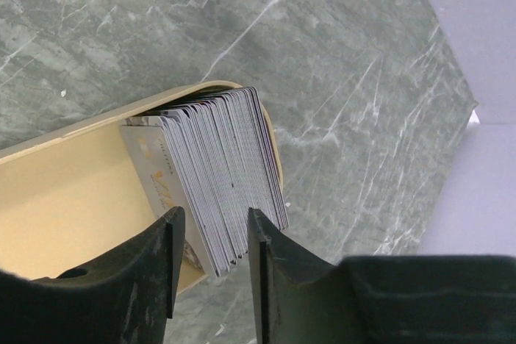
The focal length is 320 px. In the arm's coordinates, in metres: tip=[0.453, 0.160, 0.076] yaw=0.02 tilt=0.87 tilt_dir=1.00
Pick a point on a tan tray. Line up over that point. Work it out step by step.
Tan tray: pixel (28, 209)
Spot straight below the gripper: (205, 209)
Gap right in the picture ≈ -0.073 m
Gap up in the picture ≈ -0.002 m
Picture right, in the arm's axes = (cos(yaw), sin(yaw)) = (cos(0.02), sin(0.02)) = (1.000, 0.020)
Picture up, in the arm's axes = (-sin(yaw), cos(yaw)) = (-0.020, 1.000)
Move = gap right × picture right + gap up × picture up = -0.073 × (1.000, 0.020) + (-0.002) × (-0.020, 1.000) = (-0.073, -0.003) m
New position = tip + move = (0.453, 0.160) + (-0.073, -0.003) = (0.380, 0.157) m
Distance to move = √((-0.073)² + (-0.003)²) = 0.073 m
Already lined up (within 0.02 m)? 0.073 ≥ 0.02, so no
